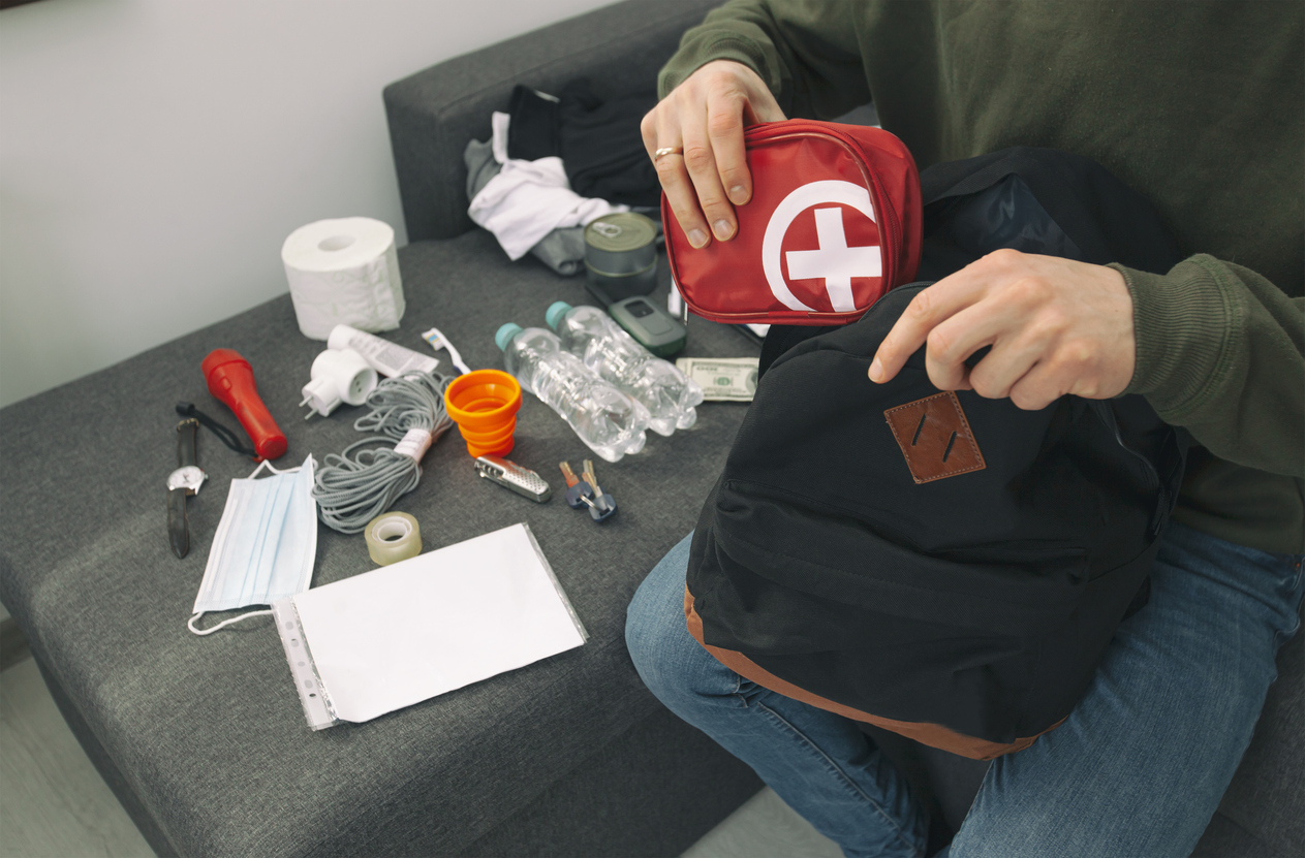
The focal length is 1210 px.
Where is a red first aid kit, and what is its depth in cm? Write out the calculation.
Pixel: (808, 229)
Edges: (685, 303), (912, 162)
Size in the image = sqrt((912 - 685)^2 + (303 - 162)^2) = 267 px
Real size: about 17.7 cm
Distance = focal length * real size / size in the image = 1210 * 17.7 / 267 = 80.2 cm
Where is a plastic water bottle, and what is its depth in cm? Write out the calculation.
Pixel: (626, 366)
Edges: (552, 306), (695, 420)
Size in the image = sqrt((695 - 552)^2 + (420 - 306)^2) = 183 px
Real size: about 17.4 cm
Distance = focal length * real size / size in the image = 1210 * 17.4 / 183 = 115.0 cm
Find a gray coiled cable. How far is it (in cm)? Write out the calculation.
Pixel: (382, 466)
Edges: (329, 526), (435, 373)
Size in the image = sqrt((435 - 329)^2 + (526 - 373)^2) = 186 px
Real size: about 15.9 cm
Distance = focal length * real size / size in the image = 1210 * 15.9 / 186 = 103.4 cm
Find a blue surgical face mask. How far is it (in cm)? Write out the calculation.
Pixel: (261, 544)
Edges: (205, 634), (309, 456)
Size in the image = sqrt((309 - 205)^2 + (634 - 456)^2) = 206 px
Real size: about 16.7 cm
Distance = focal length * real size / size in the image = 1210 * 16.7 / 206 = 98.1 cm
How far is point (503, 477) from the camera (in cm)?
103.6
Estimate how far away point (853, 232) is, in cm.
78.7
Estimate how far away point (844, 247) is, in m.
0.792
